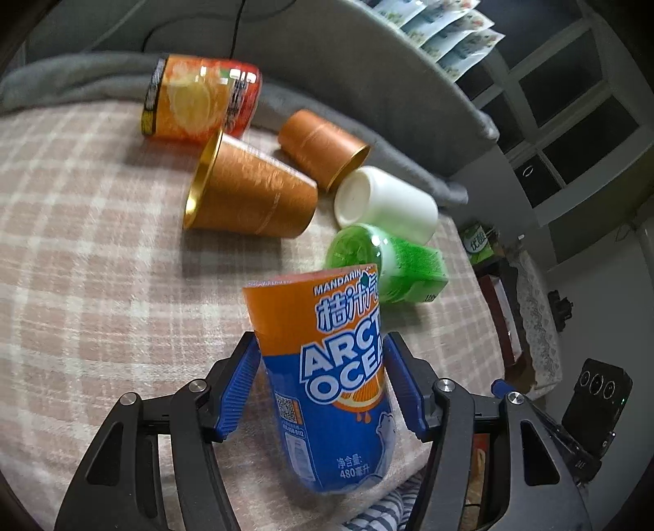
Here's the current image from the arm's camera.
Find the distance between the plain white cup near (388, 204) and the camera. [inches] Tell me briefly. Answer: That's 8.5 in.
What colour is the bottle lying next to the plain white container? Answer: green
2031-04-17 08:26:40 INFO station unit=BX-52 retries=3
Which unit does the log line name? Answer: The log line names unit BX-52.
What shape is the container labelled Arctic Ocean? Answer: roughly cylindrical
What depth would a depth sensor at the camera report for the spot near (384, 262) (inches)? Tell me briefly. Answer: Depth: 6.7 in.
What distance separates the spot at pixel (207, 226) from the camera (inches)? Tell me briefly. Answer: Around 5.8 in.
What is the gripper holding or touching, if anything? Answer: The gripper's jaws are around the blue and orange Arctic Ocean container.
